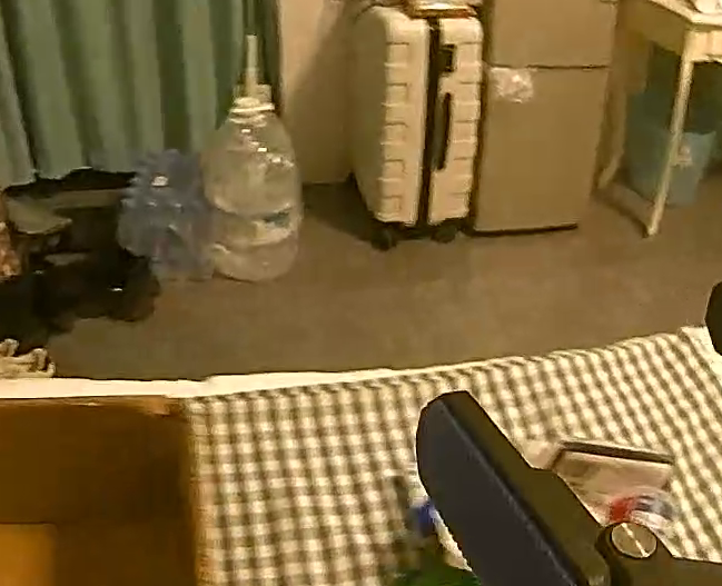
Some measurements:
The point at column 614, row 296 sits 5.8 ft from the camera.
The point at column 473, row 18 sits 5.2 ft from the camera.
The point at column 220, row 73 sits 6.4 ft from the camera.
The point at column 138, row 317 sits 5.1 ft from the camera.
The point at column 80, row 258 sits 5.3 ft from the camera.
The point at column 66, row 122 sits 6.3 ft from the camera.
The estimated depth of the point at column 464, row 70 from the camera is 5.3 ft.
